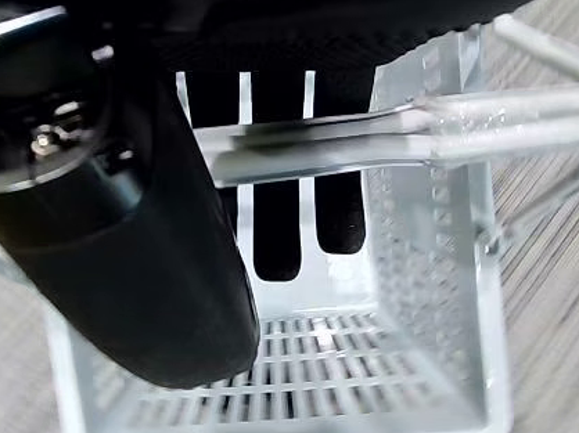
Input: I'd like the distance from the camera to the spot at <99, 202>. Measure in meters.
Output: Its depth is about 0.052m.
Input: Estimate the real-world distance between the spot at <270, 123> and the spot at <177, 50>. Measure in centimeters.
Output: It's about 4.4cm.
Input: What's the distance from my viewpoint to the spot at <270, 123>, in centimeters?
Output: Its depth is about 10.5cm.
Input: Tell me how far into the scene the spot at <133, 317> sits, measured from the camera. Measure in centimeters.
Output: 6.7cm from the camera.
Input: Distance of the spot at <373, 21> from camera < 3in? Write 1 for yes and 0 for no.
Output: 1
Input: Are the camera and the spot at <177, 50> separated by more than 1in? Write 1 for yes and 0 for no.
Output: 1
